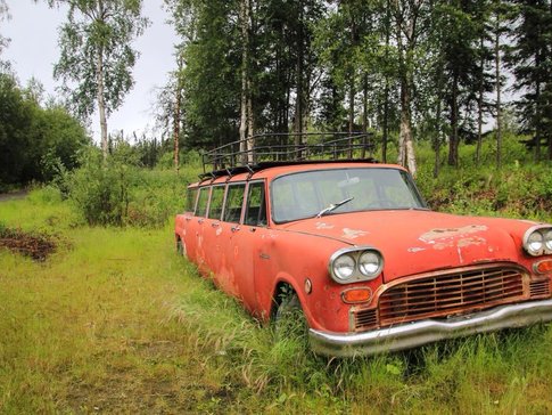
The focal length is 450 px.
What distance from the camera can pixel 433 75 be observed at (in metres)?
21.6

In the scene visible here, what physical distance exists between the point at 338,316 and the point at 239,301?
2.23m

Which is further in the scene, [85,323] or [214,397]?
[85,323]

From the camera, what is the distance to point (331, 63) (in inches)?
837

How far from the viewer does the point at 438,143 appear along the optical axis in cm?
1990

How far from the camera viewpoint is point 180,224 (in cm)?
864

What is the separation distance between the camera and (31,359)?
4.13 meters

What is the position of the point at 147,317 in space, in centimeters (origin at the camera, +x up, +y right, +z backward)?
(-130, -151, -538)

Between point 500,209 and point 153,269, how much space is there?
343 inches

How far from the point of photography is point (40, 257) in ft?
30.3

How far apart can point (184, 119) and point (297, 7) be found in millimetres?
13859

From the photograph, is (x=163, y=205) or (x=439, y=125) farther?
(x=439, y=125)

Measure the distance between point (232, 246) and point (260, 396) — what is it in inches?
79.5

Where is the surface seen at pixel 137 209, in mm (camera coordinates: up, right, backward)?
(-58, -4679, -15489)

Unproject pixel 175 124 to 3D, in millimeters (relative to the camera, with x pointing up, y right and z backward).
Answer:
(5551, -6689, -30553)

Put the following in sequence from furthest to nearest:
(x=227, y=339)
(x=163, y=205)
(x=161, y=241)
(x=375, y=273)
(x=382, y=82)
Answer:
(x=382, y=82)
(x=163, y=205)
(x=161, y=241)
(x=227, y=339)
(x=375, y=273)

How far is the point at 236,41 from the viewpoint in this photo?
2276 centimetres

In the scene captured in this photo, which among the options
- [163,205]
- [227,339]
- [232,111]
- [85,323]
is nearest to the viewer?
[227,339]

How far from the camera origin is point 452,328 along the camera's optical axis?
9.61 ft

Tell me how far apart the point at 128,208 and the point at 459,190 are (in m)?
10.6

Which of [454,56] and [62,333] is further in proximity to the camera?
[454,56]

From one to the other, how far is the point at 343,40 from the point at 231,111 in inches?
435

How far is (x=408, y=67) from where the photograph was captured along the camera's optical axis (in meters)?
16.1
